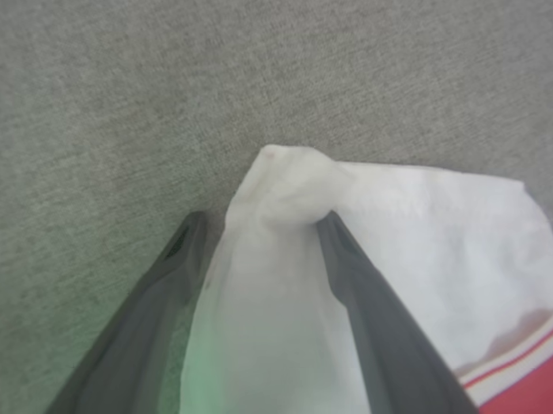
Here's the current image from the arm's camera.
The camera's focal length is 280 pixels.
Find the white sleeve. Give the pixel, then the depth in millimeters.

(427, 229), 101 millimeters

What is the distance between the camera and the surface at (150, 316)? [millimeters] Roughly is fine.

66

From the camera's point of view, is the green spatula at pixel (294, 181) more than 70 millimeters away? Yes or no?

Can't see any green spatula.

